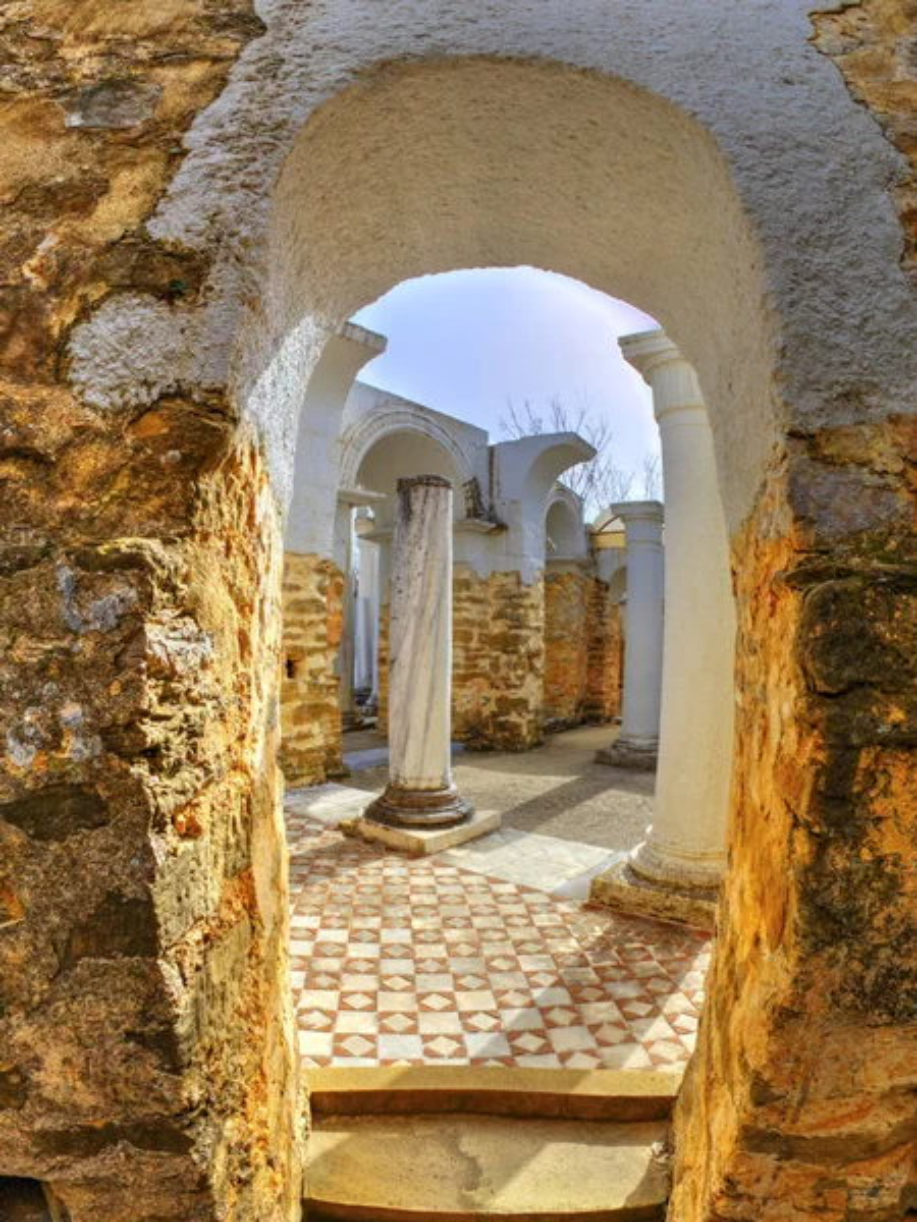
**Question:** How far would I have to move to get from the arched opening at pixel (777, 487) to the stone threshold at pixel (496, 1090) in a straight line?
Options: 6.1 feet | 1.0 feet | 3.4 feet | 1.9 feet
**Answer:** 6.1 feet

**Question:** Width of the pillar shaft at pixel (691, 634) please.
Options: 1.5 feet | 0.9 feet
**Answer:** 0.9 feet

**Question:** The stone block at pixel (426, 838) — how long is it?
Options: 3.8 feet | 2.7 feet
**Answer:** 2.7 feet

